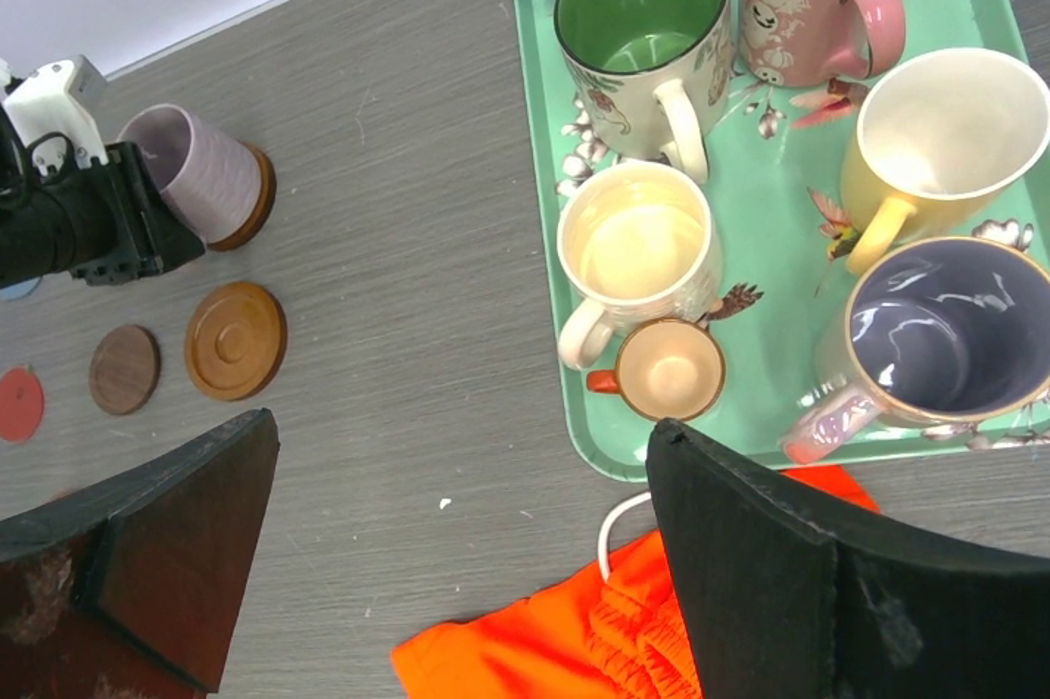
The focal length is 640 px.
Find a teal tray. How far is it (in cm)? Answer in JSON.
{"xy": [775, 158], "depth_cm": 43.8}
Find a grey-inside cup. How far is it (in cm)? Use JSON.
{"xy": [962, 323], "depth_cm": 35.5}
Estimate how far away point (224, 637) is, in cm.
12.0
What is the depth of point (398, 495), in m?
0.502
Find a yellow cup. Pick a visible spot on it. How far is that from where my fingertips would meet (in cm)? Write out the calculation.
Where the fingertips would meet: pixel (457, 431), depth: about 14.9 cm
Yellow cup: pixel (957, 114), depth: about 33.9 cm
Forward = object depth - fingertip depth = 33.9 - 14.9 = 19.0 cm
Right of the fingertips: about 26.6 cm
Down from the fingertips: about -14.7 cm
Straight-line distance = sqrt(forward^2 + right^2 + down^2) = sqrt(19.0^2 + 26.6^2 + (-14.7)^2) = 35.8 cm
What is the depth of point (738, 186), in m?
0.443
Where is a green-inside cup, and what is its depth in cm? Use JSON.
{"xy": [623, 30], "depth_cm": 45.0}
